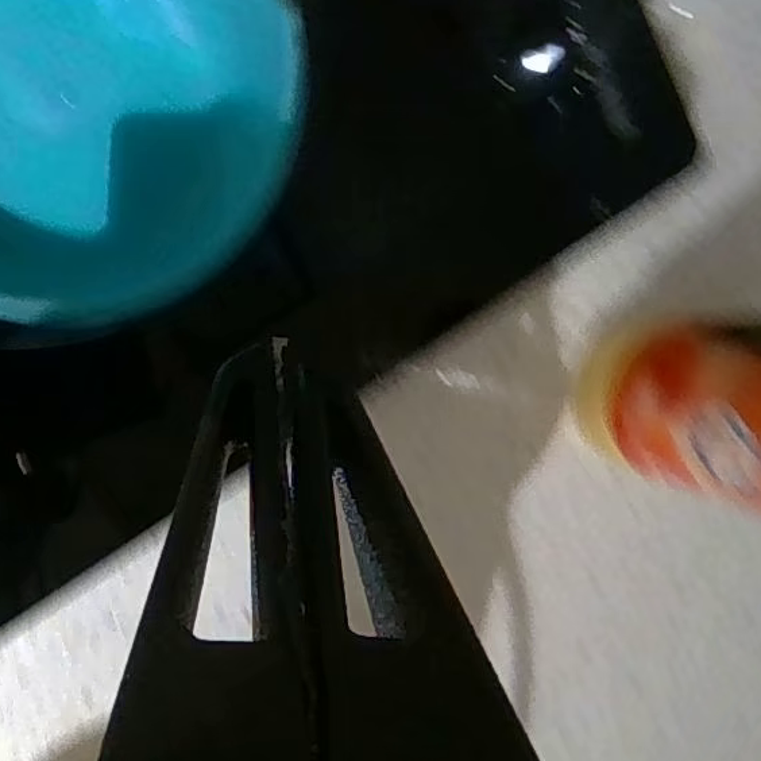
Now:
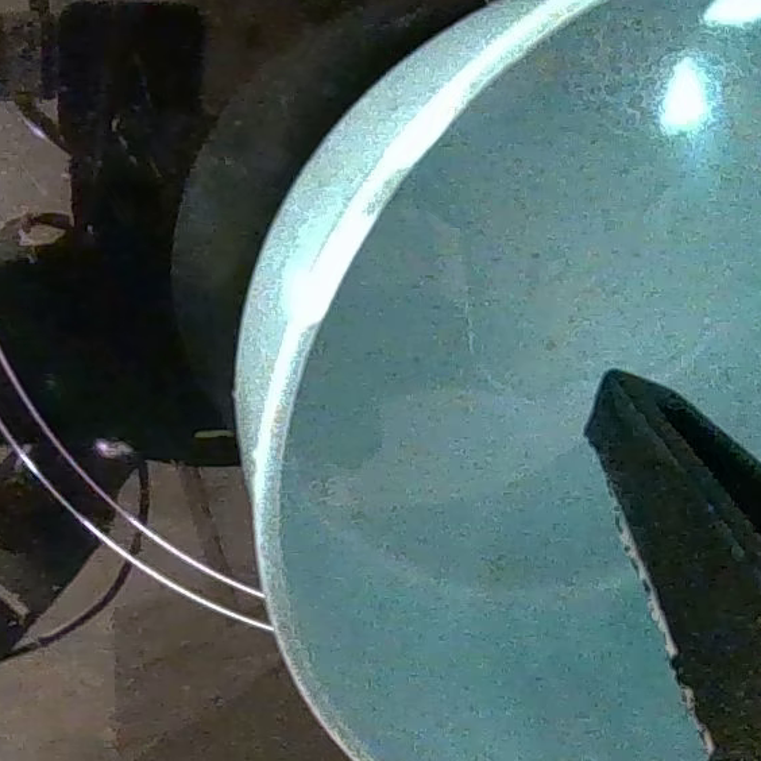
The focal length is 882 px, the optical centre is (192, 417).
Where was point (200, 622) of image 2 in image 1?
out of view
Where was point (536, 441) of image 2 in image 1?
[68, 179]
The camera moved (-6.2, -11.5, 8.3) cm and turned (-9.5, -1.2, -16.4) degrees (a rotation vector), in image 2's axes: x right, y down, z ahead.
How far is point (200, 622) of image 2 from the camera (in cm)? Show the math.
Same point in image 1: out of view, so can't triangulate
Depth by eye ≈ 15.9 cm
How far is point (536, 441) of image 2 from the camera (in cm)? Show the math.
Same point in image 1: (68, 179)
Lens distortion: small
With the camera's turn undone = (68, 179) rotated by (9.5, 1.2, 16.4) degrees = (178, -9)
Parallax in y = -9 - 441 = -450 px
Pixels from centre = -9 - 417 = -426 px
Depth = (focal length * move down - pixels from centre * move ahead) / parallax = (882 * (-11.5) - (-426) * 8.3) / (-450) = (-10143 - (-3535.8)) / (-450) = -6607.2 / (-450) = 14.7 cm
